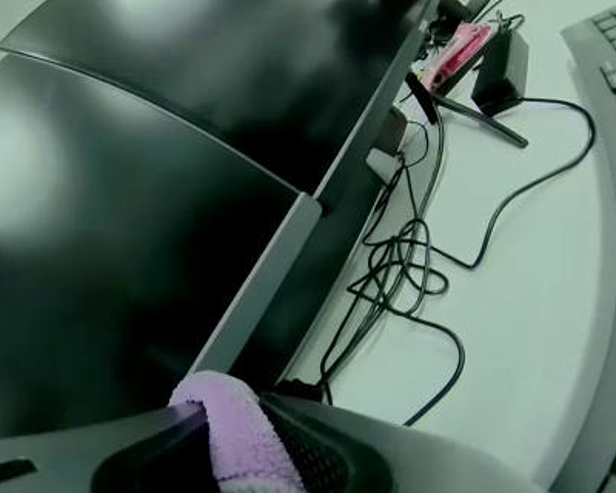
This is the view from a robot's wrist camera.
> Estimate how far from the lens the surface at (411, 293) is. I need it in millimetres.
approx. 206 mm
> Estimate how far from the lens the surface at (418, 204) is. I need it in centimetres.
approx. 26.7 cm
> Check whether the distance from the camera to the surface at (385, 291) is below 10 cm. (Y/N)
N
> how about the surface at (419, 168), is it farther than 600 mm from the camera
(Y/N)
N
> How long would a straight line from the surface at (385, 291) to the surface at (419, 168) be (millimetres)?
approx. 171 mm
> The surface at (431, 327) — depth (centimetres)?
approx. 16.8 cm
